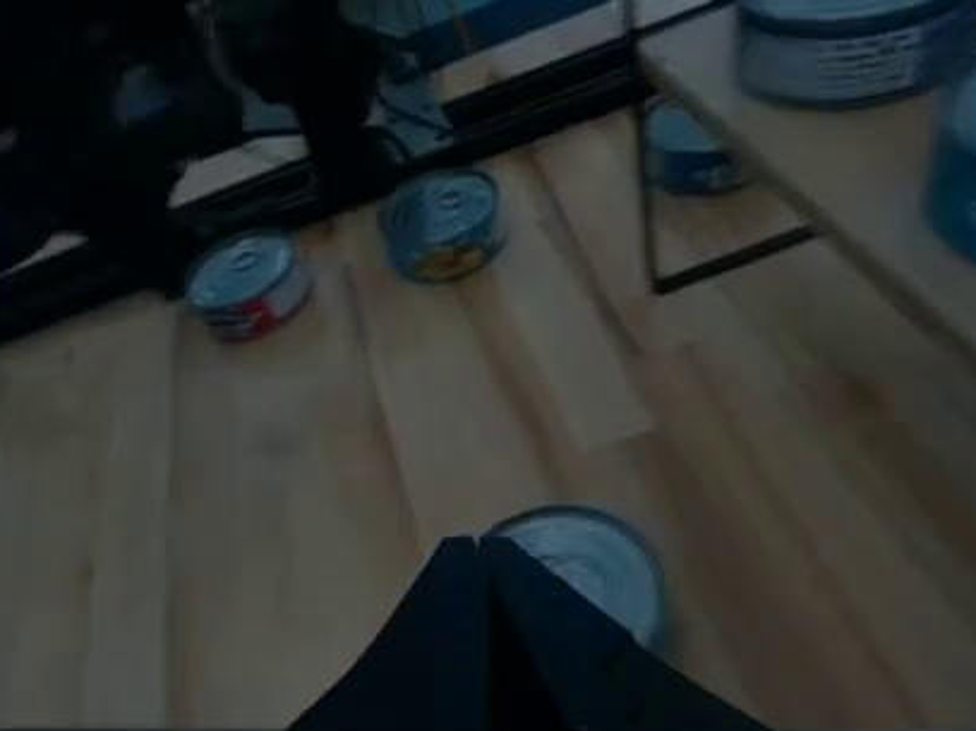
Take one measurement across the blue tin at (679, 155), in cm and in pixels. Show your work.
True size ≈ 6.8 cm
Edges: (645, 121), (716, 192)
Size in pixels = √((716 − 645)² + (192 − 121)²) = 100 px
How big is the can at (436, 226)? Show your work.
True size ≈ 7.9 cm
Edges: (383, 232), (498, 221)
Size in pixels = √((498 − 383)² + (232 − 221)²) = 116 px
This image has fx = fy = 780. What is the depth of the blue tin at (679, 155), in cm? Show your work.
Depth = focal length × true size ÷ size in pixels = 780 × 6.8 ÷ 100 = 53.0 cm
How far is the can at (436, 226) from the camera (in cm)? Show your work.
Depth = focal length × true size ÷ size in pixels = 780 × 7.9 ÷ 116 = 53.1 cm
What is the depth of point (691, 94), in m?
0.316
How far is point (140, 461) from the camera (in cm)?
49.5
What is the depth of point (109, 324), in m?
0.613
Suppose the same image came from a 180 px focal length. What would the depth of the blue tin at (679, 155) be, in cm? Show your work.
Depth = focal length × true size ÷ size in pixels = 180 × 6.8 ÷ 100 = 12.2 cm
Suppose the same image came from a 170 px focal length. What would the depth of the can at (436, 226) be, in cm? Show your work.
Depth = focal length × true size ÷ size in pixels = 170 × 7.9 ÷ 116 = 11.6 cm
